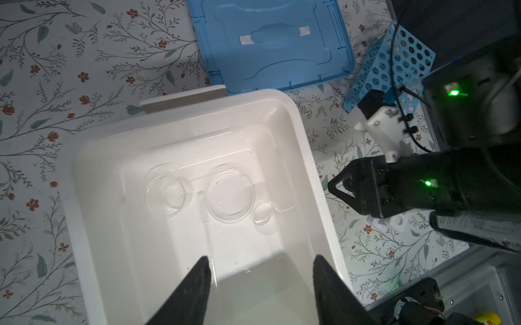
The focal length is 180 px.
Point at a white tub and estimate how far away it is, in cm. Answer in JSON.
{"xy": [138, 249], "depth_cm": 22.8}
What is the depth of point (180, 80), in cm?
35.7
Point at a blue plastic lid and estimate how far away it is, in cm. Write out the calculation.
Position in the image: (277, 44)
Edge pixels: (199, 46), (350, 46)
Span in pixels = 350 - 199 = 151 px
True span: about 34.4 cm
Depth = focal length * true span / span in pixels = 180 * 34.4 / 151 = 41.0 cm
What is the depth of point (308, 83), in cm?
40.5
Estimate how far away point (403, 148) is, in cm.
22.6
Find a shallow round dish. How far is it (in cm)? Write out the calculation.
Position in the image: (230, 192)
Edge pixels: (206, 196), (254, 196)
Span in pixels = 254 - 206 = 48 px
True span: about 9.2 cm
Depth = focal length * true span / span in pixels = 180 * 9.2 / 48 = 34.5 cm
